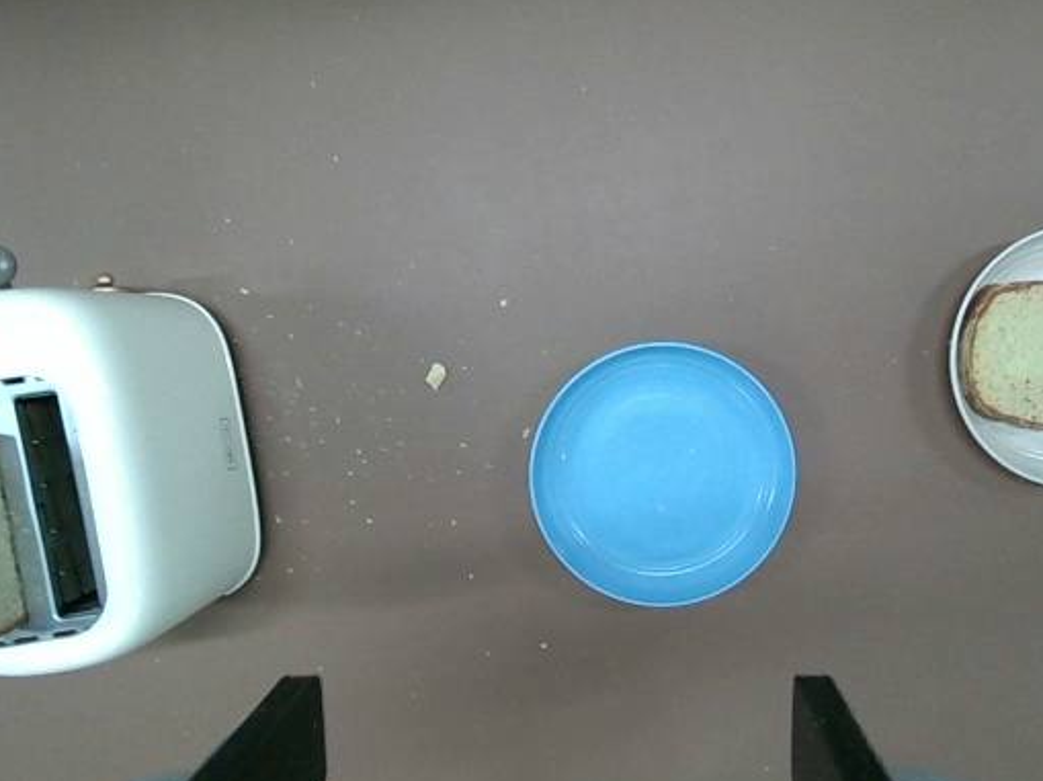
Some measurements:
<question>If I poke the toaster on its left side, will it slide toward the centre of the photo?</question>
<answer>Yes</answer>
<question>Where should a highlight box go to cover the toaster, left or right?</question>
<answer>Left</answer>
